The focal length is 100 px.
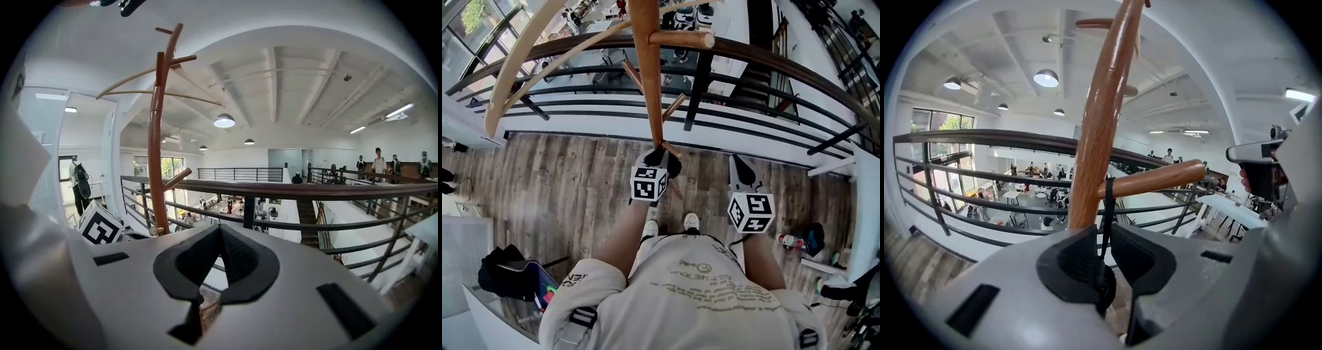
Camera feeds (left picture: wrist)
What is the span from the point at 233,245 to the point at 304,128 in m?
6.99

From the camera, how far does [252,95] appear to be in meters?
3.28

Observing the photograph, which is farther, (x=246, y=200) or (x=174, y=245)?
(x=246, y=200)

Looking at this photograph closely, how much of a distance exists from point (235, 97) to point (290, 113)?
121.14 inches

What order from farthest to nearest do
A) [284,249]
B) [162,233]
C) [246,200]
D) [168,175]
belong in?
[168,175] > [246,200] > [162,233] > [284,249]

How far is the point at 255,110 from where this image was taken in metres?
4.38

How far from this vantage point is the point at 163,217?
24.0 centimetres

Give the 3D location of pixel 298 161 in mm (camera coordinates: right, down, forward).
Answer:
(4567, -786, 5230)

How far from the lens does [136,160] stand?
14.754 feet

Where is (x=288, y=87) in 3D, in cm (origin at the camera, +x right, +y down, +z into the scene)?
(232.1, -297.8, 251.3)

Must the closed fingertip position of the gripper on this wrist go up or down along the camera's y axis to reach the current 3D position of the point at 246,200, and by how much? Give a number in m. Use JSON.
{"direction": "down", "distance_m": 0.099}

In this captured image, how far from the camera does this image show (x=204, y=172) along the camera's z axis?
765.1cm

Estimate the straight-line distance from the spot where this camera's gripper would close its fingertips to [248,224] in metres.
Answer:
0.56

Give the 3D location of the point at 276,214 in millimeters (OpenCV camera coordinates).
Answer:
(2932, 2081, 4791)

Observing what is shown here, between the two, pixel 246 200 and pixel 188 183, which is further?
pixel 188 183

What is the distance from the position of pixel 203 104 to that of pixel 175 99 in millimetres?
1118

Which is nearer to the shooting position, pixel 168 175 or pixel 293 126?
pixel 293 126

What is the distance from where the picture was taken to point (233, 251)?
8.1 centimetres

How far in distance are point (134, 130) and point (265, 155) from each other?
7.15 meters

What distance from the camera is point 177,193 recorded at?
6429mm

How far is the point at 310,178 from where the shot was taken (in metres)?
4.60

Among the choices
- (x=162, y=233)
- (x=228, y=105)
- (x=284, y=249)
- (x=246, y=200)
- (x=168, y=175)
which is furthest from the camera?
(x=168, y=175)

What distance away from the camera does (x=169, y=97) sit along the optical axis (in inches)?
105.31

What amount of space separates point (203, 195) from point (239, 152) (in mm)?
3801

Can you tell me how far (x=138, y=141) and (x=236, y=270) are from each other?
5.98 metres

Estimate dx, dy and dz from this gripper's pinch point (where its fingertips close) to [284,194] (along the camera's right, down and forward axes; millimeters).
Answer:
(329, 45, 362)

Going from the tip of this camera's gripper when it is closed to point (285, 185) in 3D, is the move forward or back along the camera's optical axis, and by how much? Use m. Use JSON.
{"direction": "forward", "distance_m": 0.375}
